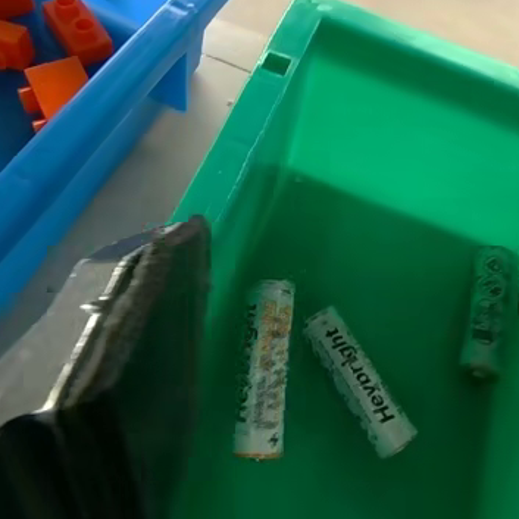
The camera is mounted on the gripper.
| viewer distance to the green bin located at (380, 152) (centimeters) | 21.1 |
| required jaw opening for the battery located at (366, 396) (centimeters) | 1.4 |
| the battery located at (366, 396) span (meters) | 0.049 |
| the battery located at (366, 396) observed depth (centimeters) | 18.4 |
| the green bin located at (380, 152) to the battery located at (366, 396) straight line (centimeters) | 8.3 |
